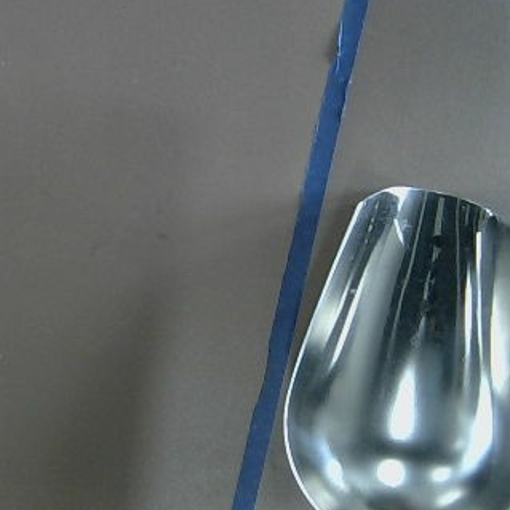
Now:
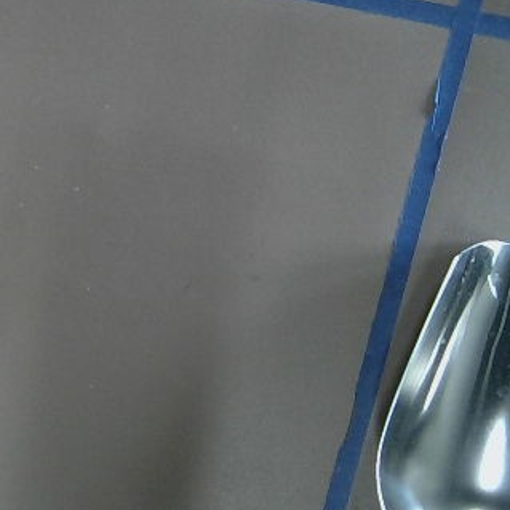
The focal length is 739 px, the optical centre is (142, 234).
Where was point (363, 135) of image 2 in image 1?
[267, 83]
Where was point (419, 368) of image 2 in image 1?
[326, 319]
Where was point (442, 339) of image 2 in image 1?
[349, 289]
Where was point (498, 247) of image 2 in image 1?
[403, 192]
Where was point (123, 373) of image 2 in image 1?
[32, 340]
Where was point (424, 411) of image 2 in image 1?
[333, 363]
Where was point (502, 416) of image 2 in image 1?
[412, 364]
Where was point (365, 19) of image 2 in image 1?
out of view
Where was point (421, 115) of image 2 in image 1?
[325, 60]
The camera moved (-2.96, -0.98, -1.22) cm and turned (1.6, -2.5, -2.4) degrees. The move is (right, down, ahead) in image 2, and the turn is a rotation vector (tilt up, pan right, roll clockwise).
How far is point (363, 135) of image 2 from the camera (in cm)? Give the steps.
In image 1: (267, 83)
Lens distortion: small
With the camera's turn undone = (267, 83) rotated by (-1.6, 2.5, 2.4) degrees = (306, 109)
Parallax in x = 306 - 363 = -57 px
Pixels from centre = 306 - 142 = 164 px
Depth = (focal length × move right - pixels from centre × move ahead) / parallax = (739 × (-2.96) - 164 × (-1.22)) / (-57) = (-2187.44 - (-200.08)) / (-57) = -1987.36 / (-57) = 34.9 cm
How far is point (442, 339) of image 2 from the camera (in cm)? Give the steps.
In image 1: (349, 289)
Lens distortion: small
With the camera's turn undone = (349, 289) rotated by (-1.6, 2.5, 2.4) degrees = (382, 320)
Parallax in x = 382 - 442 = -60 px
Pixels from centre = 382 - 142 = 240 px
Depth = (focal length × move right - pixels from centre × move ahead) / parallax = (739 × (-2.96) - 240 × (-1.22)) / (-60) = (-2187.44 - (-292.8)) / (-60) = -1894.64 / (-60) = 31.6 cm
